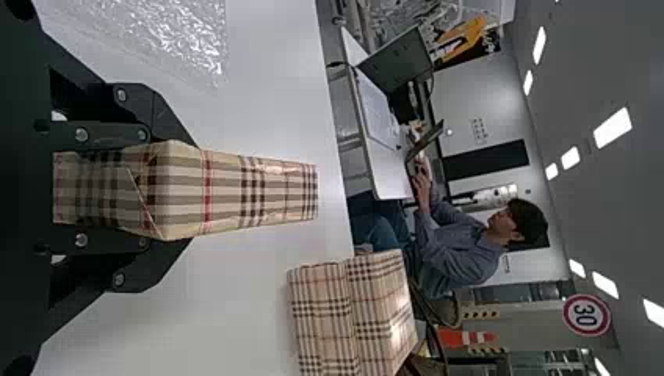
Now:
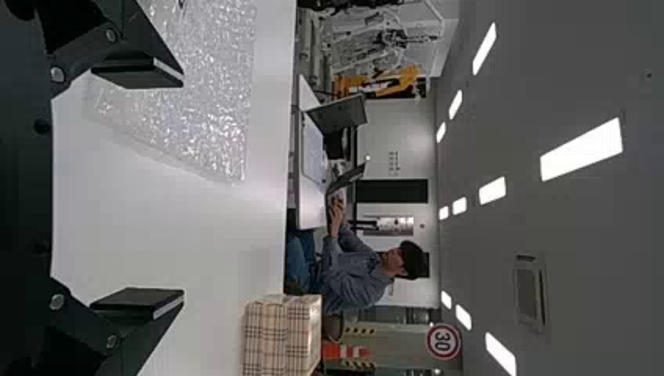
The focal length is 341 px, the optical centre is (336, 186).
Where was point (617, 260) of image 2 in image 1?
out of view
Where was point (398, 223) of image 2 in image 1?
[499, 193]
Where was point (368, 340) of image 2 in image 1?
[492, 323]
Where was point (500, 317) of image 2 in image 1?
[660, 278]
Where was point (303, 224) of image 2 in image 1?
[382, 194]
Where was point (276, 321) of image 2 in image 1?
[330, 287]
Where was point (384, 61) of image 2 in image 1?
[444, 21]
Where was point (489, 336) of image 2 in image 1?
[647, 302]
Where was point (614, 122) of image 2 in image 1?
out of view
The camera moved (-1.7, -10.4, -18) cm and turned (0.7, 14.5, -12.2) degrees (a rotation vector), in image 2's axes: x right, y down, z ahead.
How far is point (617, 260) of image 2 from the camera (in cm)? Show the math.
Match in image 1: out of view, so can't triangulate
Estimated depth ~ 241.3 cm
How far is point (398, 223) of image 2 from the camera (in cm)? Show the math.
Match in image 1: (499, 193)
Lens distortion: small
Without the rotation = (499, 193) rotated by (-0.7, -14.5, 12.2) degrees = (398, 219)
Parallax in y = 219 - 223 = -4 px, too small to triangulate
Estimated depth ~ 786.3 cm
